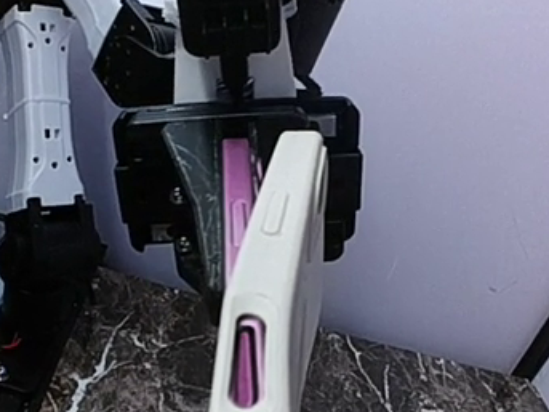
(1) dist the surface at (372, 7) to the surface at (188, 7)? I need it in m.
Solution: 0.525 m
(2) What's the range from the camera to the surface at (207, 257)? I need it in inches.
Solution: 6.3 in
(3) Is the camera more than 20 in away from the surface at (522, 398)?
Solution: Yes
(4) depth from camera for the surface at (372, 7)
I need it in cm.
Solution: 64.6 cm
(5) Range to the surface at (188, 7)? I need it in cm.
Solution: 17.6 cm
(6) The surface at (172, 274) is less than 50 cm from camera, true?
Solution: No
